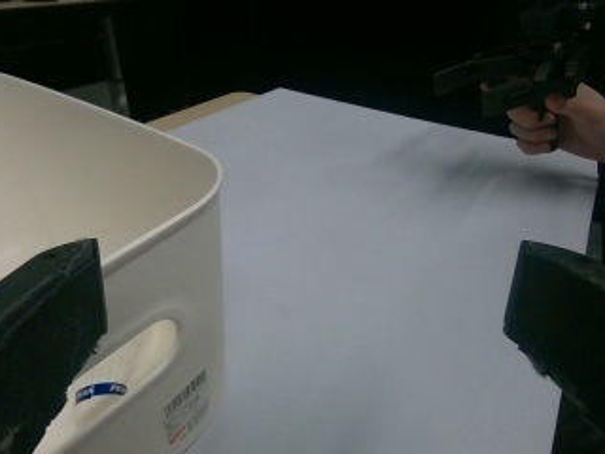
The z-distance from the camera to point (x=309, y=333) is 11.3 in.
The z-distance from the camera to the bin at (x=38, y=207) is 12.1 in.
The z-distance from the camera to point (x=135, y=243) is 4.6 in.
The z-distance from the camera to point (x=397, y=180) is 19.0 in.
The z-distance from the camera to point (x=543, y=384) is 10.5 in.
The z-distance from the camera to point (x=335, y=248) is 14.6 in.
